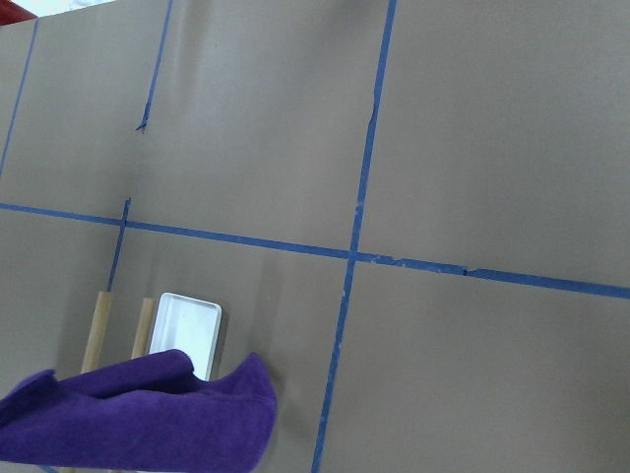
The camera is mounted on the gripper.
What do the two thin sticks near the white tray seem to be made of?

Light-coloured wood

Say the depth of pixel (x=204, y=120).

65.6 centimeters

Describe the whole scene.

A plain greyish surface is marked with blue lines that form a rough grid. At the lower left, a crumpled cloth lies partly over a small white tray and two thin sticks. Most of the rest of the surface is empty, with a bit of something red and white at the top left corner.

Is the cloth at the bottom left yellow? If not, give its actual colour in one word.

Purple

